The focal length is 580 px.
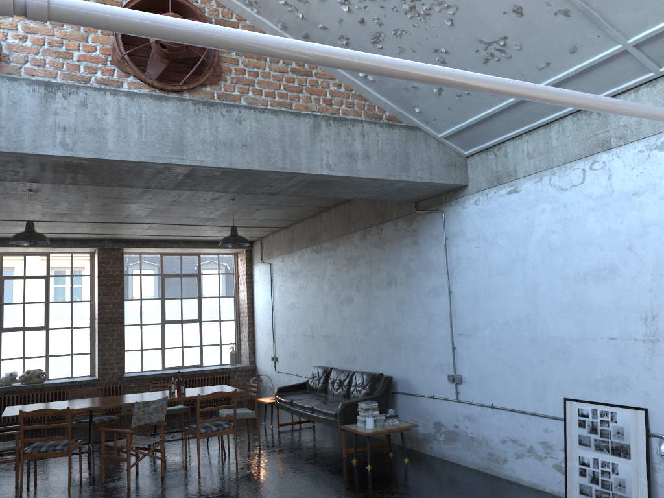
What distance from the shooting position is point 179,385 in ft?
28.0

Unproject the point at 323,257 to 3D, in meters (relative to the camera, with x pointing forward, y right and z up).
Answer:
(10.71, -0.15, -0.15)

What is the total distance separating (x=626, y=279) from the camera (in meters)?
5.13

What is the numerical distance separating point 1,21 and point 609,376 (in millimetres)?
6312

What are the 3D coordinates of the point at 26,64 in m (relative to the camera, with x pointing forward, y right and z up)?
(5.11, -2.72, 1.64)

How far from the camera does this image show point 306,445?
28.5 feet

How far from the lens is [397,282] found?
848 centimetres

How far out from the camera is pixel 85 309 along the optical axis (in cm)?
1334

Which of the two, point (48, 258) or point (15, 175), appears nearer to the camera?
point (15, 175)

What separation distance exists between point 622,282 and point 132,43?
5.24m

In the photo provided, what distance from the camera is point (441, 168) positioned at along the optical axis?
272 inches

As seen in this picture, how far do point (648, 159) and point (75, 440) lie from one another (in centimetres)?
711

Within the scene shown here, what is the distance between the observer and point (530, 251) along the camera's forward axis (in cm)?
615

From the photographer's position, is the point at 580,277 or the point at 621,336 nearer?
the point at 621,336

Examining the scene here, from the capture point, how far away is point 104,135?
5.22 metres

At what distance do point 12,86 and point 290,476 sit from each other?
516 cm

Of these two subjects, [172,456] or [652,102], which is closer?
[652,102]

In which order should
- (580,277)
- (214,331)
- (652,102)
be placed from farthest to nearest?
(214,331) > (580,277) > (652,102)

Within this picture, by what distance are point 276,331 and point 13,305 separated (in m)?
5.82

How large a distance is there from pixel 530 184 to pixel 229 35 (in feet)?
14.9

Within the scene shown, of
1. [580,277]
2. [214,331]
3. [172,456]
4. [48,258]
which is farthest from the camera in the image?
[214,331]

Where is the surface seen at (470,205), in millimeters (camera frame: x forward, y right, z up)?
(7026, 1691, 535)

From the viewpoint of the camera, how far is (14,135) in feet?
16.1
